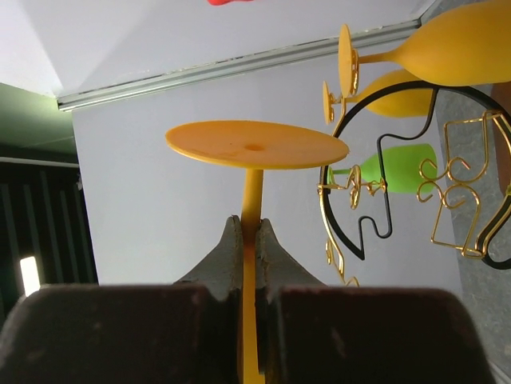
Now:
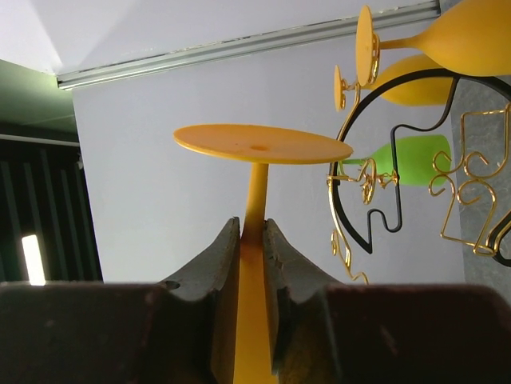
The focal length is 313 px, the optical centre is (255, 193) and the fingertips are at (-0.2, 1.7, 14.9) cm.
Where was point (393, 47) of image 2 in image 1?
[372, 61]
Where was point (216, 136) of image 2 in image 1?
[210, 135]
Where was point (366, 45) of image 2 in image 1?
[347, 60]
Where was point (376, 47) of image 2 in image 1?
[355, 61]
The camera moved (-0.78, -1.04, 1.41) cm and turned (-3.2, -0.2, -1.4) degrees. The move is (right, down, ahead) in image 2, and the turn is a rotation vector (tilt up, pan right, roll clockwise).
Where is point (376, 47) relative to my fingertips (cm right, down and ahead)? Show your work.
In image 1: (355, 61)
Lens distortion: small
Without the rotation = (355, 61) rotated by (3.2, 0.2, 1.4) degrees = (362, 42)
Disparity in x = 362 - 376 = -14 px
Pixels from centre = 362 - 255 = 107 px
Depth = (focal length * move right - pixels from centre * move ahead) / disparity = (313 * (-0.78) - 107 * 1.41) / (-14) = (-244.14 - 150.87) / (-14) = -395.01 / (-14) = 28.2 cm
Right of the camera: about 11.1 cm
Down from the camera: about -13.2 cm
From the fingertips = (right, down, depth) - fingertips = (11.1, -13.2, 28.2) - (-0.2, 1.7, 14.9) = (11.3, -14.9, 13.3) cm
If I closed now, would that point be between the fingertips? no
